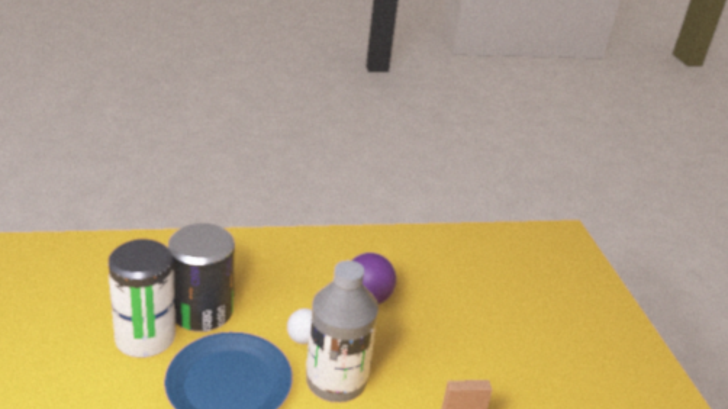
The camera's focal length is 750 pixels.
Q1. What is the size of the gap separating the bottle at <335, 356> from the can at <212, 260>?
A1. about 0.116 m

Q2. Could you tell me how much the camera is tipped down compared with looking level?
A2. about 34 degrees

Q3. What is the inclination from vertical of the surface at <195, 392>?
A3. about 90 degrees

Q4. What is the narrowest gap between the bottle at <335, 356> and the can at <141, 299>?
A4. about 0.157 m

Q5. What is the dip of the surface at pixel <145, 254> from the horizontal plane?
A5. about 0 degrees

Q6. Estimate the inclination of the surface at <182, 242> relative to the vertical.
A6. about 89 degrees

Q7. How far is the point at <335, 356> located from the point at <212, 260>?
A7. about 0.174 m

